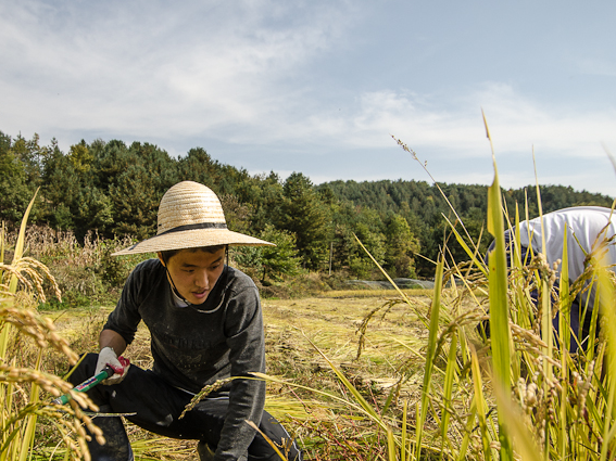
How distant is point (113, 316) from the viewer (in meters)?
2.05

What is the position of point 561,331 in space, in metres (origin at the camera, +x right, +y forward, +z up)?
(0.46, 0.93, -0.20)

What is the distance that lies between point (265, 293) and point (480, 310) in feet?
38.4

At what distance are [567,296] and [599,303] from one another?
13 centimetres

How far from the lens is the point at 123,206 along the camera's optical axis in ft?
84.7

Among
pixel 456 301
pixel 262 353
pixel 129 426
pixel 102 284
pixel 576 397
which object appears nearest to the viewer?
pixel 576 397

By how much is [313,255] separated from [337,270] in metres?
5.17

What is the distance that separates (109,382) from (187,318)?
446 mm

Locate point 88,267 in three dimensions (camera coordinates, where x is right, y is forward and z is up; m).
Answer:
(-5.28, 9.97, -0.88)

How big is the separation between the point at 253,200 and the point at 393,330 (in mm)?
28547

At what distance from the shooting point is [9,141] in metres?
41.5

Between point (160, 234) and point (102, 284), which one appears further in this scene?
point (102, 284)

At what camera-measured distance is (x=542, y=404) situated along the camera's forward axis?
62 cm

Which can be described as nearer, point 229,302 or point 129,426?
point 229,302

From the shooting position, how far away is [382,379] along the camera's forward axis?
10.5 ft

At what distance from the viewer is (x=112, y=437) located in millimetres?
1790

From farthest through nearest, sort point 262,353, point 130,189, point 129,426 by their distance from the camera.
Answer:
point 130,189 > point 129,426 > point 262,353

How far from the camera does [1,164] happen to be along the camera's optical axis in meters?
25.7

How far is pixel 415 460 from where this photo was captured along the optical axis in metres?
0.85

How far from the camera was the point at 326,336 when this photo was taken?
511cm

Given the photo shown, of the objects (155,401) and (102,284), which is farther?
(102,284)

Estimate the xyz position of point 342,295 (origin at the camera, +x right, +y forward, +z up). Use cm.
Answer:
(85, 1279, -187)

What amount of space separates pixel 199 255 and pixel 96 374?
2.10ft
